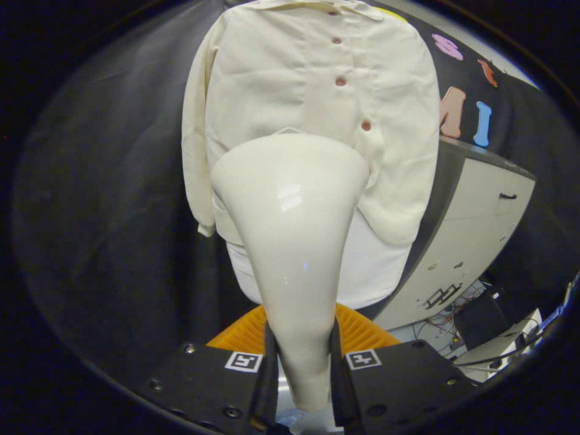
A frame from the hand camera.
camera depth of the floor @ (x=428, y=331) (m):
0.79
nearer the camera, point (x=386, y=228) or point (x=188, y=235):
point (x=386, y=228)
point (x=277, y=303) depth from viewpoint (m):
0.10
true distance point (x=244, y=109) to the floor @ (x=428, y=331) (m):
1.43
